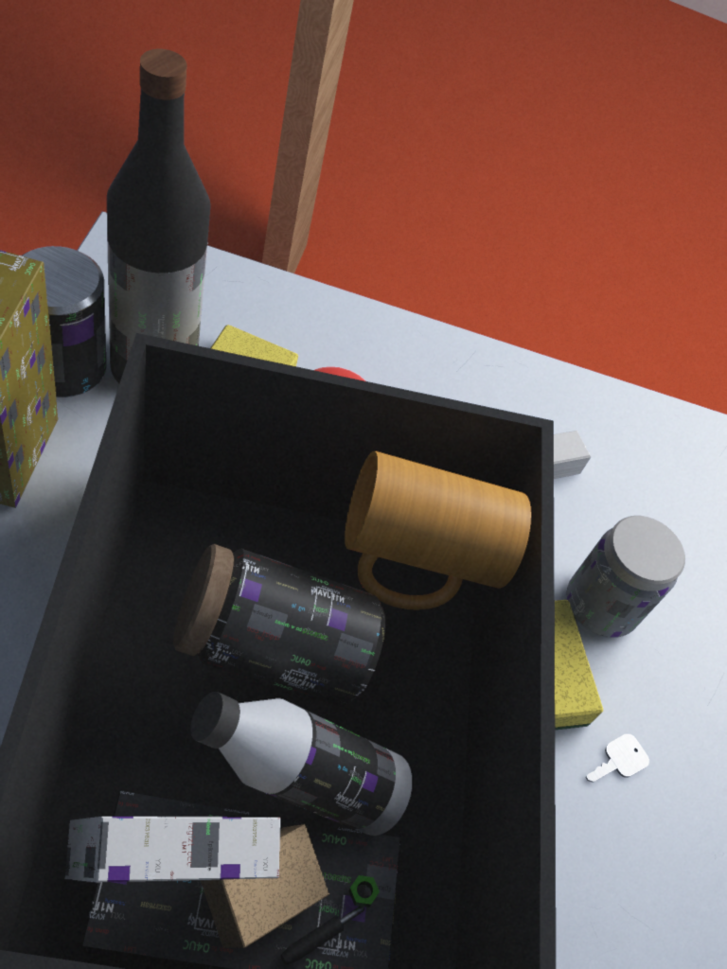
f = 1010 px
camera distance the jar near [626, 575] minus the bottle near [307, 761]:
16.2 centimetres.
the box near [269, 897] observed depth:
58.6 centimetres.
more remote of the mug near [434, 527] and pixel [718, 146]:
Pixel [718, 146].
